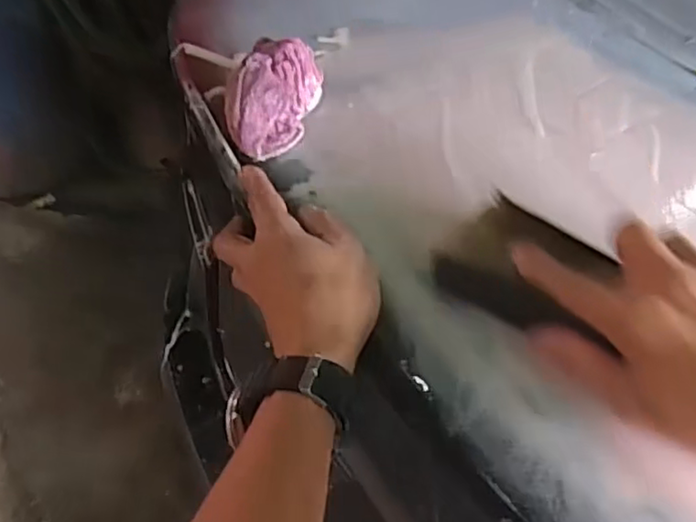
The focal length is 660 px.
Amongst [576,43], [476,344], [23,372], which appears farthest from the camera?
[23,372]

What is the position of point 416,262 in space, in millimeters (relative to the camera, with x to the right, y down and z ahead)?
(42, 1, 405)

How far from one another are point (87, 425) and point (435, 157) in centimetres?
144.3

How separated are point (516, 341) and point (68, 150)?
1.807 meters

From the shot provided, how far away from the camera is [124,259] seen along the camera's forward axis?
1672 mm

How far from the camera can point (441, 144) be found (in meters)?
0.485

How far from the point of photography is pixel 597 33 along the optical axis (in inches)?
22.45

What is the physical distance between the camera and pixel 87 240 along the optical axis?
1.709m

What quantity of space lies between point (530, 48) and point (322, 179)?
0.785ft

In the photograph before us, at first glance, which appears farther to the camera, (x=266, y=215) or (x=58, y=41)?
(x=58, y=41)

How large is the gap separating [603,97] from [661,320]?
26.9 cm

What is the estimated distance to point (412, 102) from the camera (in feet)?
1.713

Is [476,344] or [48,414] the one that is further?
[48,414]

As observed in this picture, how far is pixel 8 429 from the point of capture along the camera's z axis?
157.6 cm

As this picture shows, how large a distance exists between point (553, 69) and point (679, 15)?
0.124m

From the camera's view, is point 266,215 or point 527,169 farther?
point 527,169

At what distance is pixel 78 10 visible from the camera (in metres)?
1.545

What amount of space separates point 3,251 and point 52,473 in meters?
0.641

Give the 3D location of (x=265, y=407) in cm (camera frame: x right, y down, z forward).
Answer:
(-3.9, 6.9, 31.1)

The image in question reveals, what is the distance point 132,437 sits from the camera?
1660 mm

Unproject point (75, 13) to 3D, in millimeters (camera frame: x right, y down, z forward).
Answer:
(-641, -584, 1543)

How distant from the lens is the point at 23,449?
5.179 feet

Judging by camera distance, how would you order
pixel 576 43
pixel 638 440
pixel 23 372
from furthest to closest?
pixel 23 372 > pixel 576 43 > pixel 638 440
